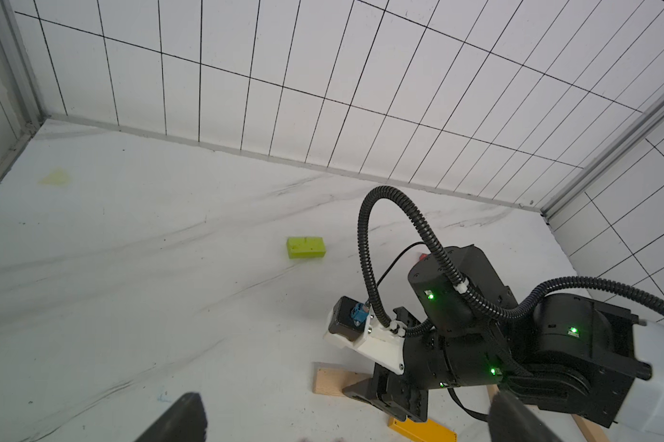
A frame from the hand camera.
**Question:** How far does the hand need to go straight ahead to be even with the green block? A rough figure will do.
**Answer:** around 385 millimeters

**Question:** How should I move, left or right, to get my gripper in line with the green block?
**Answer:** left

